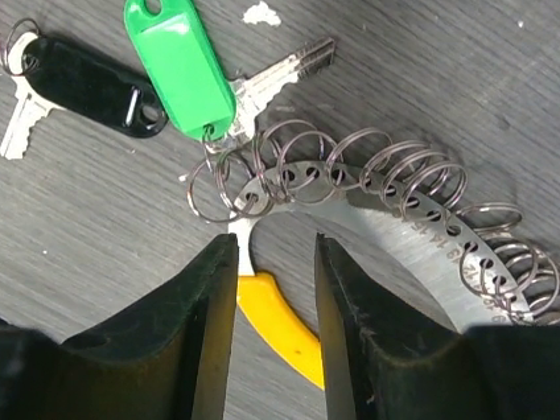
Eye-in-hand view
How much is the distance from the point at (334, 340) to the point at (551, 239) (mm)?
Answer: 104 mm
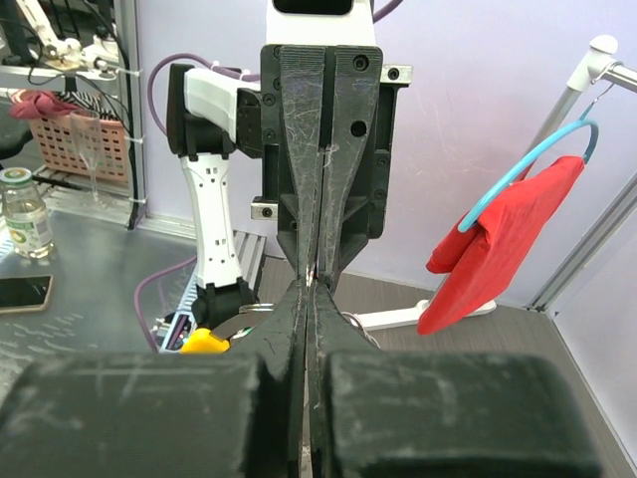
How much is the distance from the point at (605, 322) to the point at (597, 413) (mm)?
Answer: 186 mm
